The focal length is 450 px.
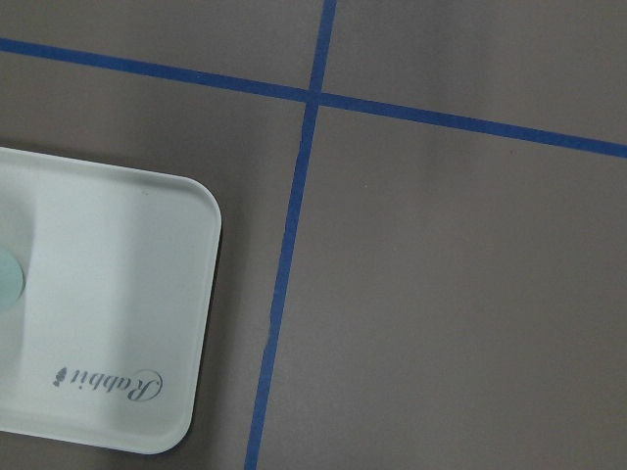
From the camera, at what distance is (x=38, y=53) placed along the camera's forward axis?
35.9cm

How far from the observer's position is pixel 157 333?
368 mm

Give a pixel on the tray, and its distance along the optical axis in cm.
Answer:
(108, 294), 36.6 cm

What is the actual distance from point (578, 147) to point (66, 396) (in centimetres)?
46.6

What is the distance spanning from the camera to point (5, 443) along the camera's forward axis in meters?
0.374

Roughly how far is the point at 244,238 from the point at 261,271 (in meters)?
0.030

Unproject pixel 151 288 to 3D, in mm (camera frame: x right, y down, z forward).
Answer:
(-132, 45, 366)

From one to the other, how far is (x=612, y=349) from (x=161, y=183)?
0.397m

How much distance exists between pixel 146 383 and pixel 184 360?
3.7 centimetres

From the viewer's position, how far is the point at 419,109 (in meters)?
0.364

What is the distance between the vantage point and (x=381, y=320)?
37.3 cm

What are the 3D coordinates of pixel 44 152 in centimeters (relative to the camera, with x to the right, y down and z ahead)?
(-21.6, -6.5, 36.3)

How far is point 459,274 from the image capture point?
0.372 meters

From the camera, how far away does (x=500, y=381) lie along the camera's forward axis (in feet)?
1.238

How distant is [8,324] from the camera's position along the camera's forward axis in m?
0.366
